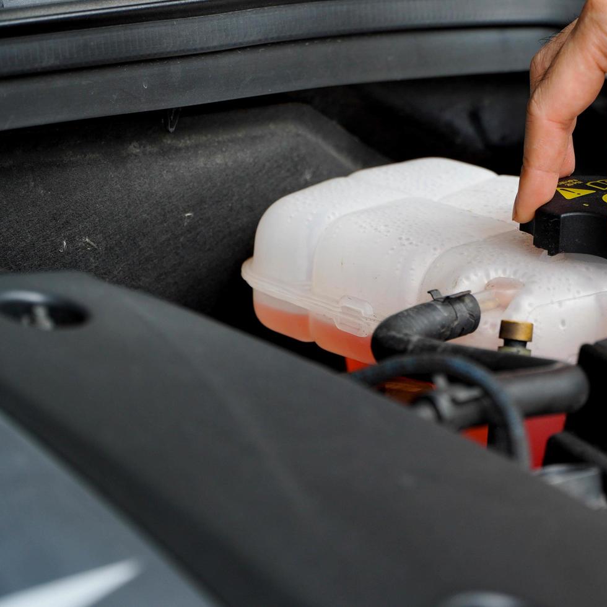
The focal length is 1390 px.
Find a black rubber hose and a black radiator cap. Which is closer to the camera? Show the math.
Black rubber hose: at (513, 366), depth ~ 53.3 cm
Black radiator cap: at (590, 221), depth ~ 69.8 cm
Compare the depths: 53.3 < 69.8
Closer: black rubber hose
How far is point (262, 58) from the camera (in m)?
0.785
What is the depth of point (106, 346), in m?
0.497
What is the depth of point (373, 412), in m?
0.475
